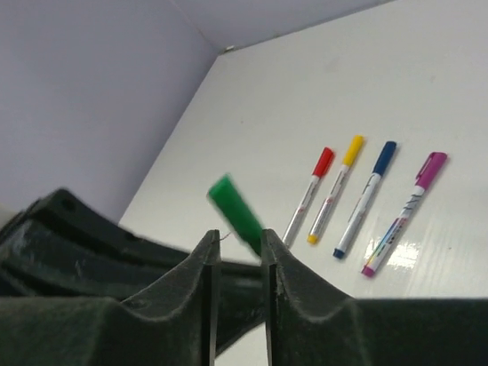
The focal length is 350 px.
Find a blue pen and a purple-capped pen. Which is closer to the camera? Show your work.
Blue pen: at (386, 155), depth ≈ 37.7 cm
Purple-capped pen: at (436, 160), depth ≈ 33.5 cm
Comparison: 33.5 < 37.7
Answer: purple-capped pen
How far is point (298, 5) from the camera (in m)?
0.663
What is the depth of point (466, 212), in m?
0.301
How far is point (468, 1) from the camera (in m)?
0.428
